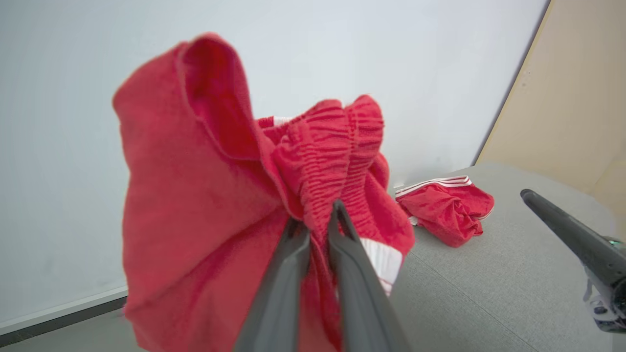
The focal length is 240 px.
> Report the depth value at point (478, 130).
about 138.6 centimeters
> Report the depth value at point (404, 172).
about 112.8 centimeters
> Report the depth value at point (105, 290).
about 56.9 centimeters
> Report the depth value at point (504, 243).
about 50.1 centimeters
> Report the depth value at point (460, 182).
about 52.2 centimeters
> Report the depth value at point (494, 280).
about 42.9 centimeters
